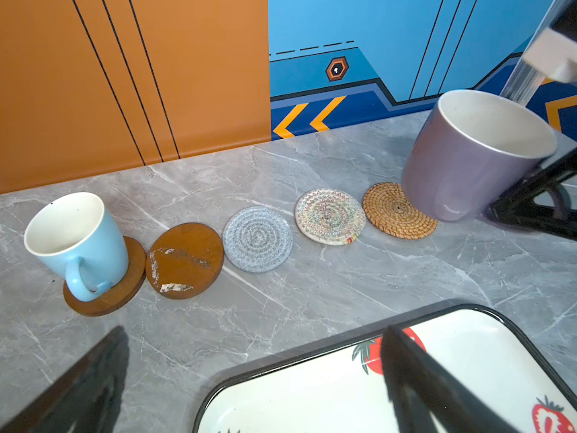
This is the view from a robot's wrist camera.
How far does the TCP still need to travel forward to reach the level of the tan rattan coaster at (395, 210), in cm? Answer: approx. 29.8cm
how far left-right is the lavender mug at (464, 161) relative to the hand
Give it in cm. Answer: 16.5cm to the right
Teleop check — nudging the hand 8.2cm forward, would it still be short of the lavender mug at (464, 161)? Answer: yep
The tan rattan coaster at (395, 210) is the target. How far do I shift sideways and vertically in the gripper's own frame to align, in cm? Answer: 22.2cm to the right, then 13.0cm down
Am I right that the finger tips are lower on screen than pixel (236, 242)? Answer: yep
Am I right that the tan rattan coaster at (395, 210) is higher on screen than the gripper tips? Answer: yep
